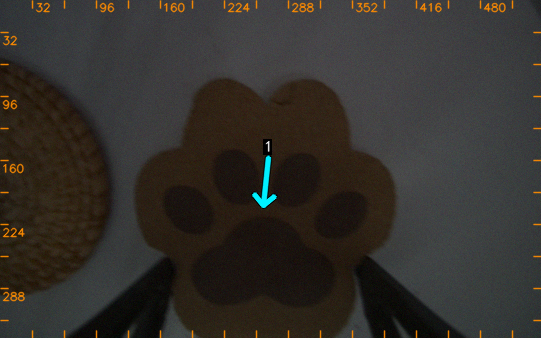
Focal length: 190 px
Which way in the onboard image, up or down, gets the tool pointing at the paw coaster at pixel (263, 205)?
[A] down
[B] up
B
